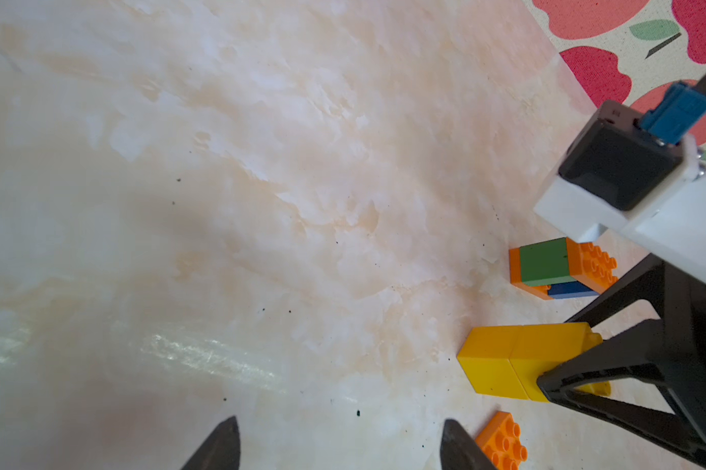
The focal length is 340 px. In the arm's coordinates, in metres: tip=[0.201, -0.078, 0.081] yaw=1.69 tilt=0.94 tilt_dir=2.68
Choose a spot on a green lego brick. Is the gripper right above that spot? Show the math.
Green lego brick: at (545, 269)
Where the gripper would land: (242, 400)
Error right in the image ≈ 0.243 m
Error up in the image ≈ 0.079 m
Image right, in the arm's axes = (cos(yaw), sin(yaw)) = (cos(1.69), sin(1.69)) = (-0.119, 0.993)
Image up, in the arm's axes = (-sin(yaw), cos(yaw)) = (-0.993, -0.119)
Move = error right * image right + error up * image up = 0.243 * (-0.119, 0.993) + 0.079 * (-0.993, -0.119) = (-0.107, 0.232) m
New position = tip + move = (0.201, -0.078) + (-0.107, 0.232) = (0.094, 0.154) m
Length of the move = sqrt((-0.107)^2 + 0.232^2) = 0.255 m
Lined up (within 0.02 m)? 0.255 >= 0.02, so no
